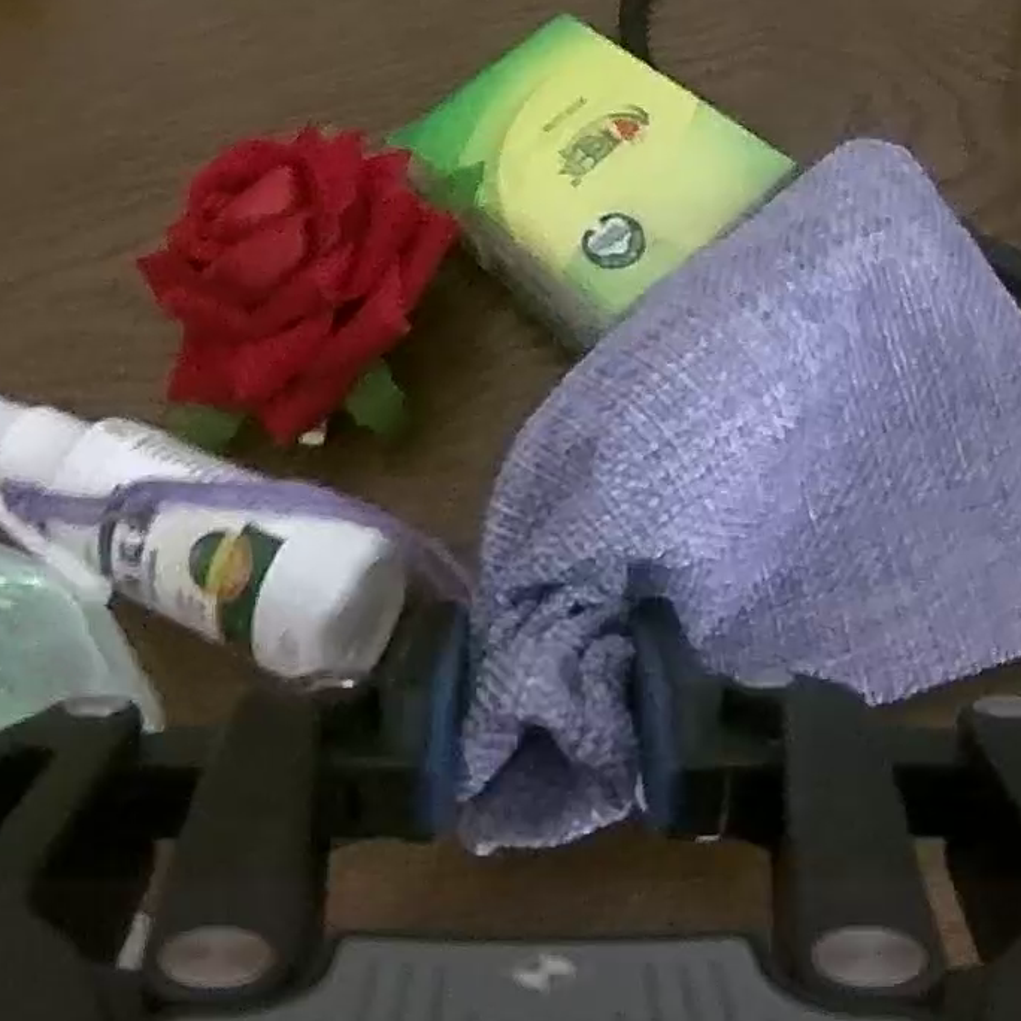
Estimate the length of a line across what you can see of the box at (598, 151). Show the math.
Physical span ≈ 5.2 cm
Edge pixels: (477, 252), (679, 85)
Span in the image = √((679 - 477)² + (252 - 85)²) = 262 px
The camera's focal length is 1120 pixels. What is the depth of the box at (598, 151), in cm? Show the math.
Distance = focal length × physical span / span in the image = 1120 × 5.2 / 262 = 22.2 cm
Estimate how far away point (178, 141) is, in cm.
25.8
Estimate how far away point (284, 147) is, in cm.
19.7
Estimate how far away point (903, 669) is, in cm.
14.7
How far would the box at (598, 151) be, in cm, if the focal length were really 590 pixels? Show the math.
Distance = focal length × physical span / span in the image = 590 × 5.2 / 262 = 11.7 cm
